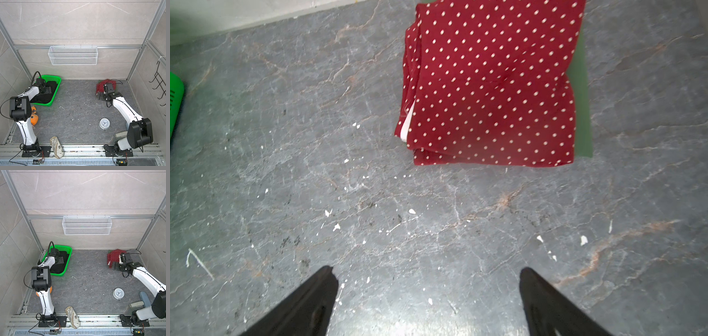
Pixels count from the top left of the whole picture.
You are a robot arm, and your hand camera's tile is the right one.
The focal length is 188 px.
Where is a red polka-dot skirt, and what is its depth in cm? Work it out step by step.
Location: (490, 87)
Endpoints: (403, 81), (570, 83)
Apparent span = sqrt((570 - 403)^2 + (83 - 81)^2) = 167 px
True span: about 19.5 cm
Distance from the camera = focal length * true span / apparent span = 188 * 19.5 / 167 = 22.0 cm
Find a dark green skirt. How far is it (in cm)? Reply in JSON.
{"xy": [582, 95], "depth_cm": 24.3}
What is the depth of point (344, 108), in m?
0.293
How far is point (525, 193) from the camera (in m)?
0.237
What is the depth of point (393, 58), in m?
0.294
